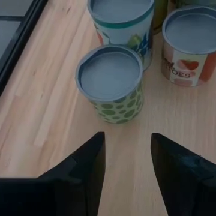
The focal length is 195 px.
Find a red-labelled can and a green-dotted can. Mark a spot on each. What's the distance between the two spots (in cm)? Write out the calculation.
Red-labelled can: pixel (194, 44), depth ≈ 18.4 cm
Green-dotted can: pixel (112, 85), depth ≈ 18.2 cm
Offset in the image plane ≈ 8.7 cm
Depth offset = 18.4 - 18.2 = 0.2 cm
Straight-line distance = sqrt(offset in the image plane^2 + depth offset^2) = sqrt(8.7^2 + 0.2^2) = 8.7 cm
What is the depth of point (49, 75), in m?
0.460
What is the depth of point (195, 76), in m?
0.206
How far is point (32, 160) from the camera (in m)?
0.379
